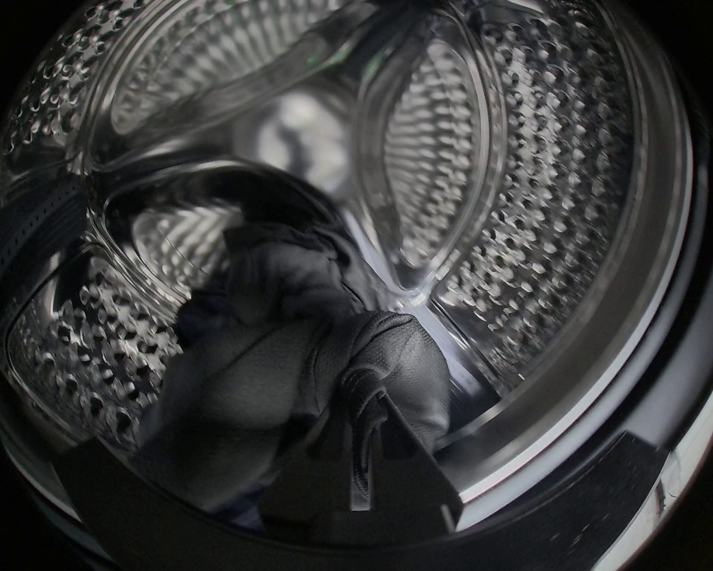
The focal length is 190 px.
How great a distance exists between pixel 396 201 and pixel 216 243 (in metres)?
0.20

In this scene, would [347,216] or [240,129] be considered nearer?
[240,129]

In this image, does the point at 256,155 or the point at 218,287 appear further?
the point at 218,287

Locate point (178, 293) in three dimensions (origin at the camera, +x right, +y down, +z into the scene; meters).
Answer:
(-0.235, 0.012, 0.201)

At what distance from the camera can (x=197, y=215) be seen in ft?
0.50

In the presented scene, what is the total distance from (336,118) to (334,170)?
0.147ft

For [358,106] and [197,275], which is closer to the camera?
[358,106]

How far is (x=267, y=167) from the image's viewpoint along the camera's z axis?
138 millimetres

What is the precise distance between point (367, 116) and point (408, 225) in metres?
0.13

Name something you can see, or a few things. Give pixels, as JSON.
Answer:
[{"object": "perforated steel drum", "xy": [535, 186]}, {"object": "dark grey garment", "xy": [275, 350]}]

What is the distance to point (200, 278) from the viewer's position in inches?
8.13

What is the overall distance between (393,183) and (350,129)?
69 millimetres

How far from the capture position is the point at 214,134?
10.9 cm

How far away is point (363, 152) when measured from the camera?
0.15 metres

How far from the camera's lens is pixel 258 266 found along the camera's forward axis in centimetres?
14.2

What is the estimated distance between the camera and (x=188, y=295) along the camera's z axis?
212 millimetres

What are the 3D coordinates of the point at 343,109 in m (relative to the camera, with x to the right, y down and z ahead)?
(-0.010, -0.142, 0.123)

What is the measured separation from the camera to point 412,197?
0.668 ft
